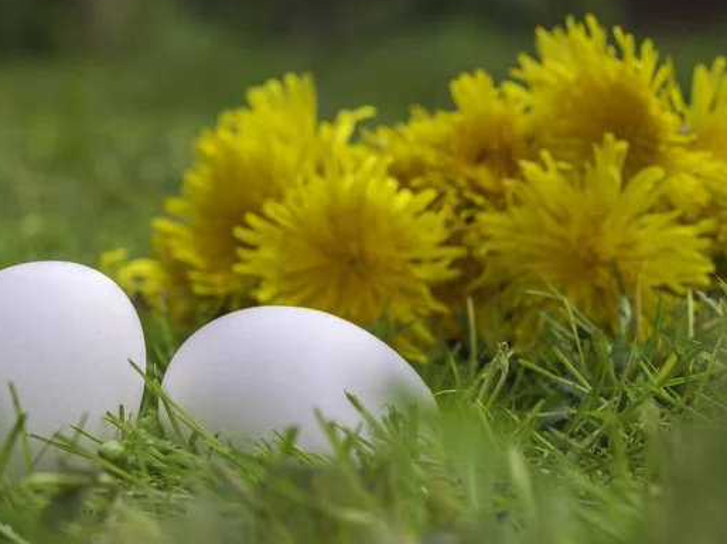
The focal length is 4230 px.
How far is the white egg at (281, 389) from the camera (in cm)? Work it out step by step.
Edges: (162, 377), (433, 398)
True size ≈ 5.4 cm
Apparent size = sqrt((433 - 162)^2 + (398 - 377)^2) = 272 px
Distance from the camera = focal length * true size / apparent size = 4230 * 5.4 / 272 = 84.0 cm
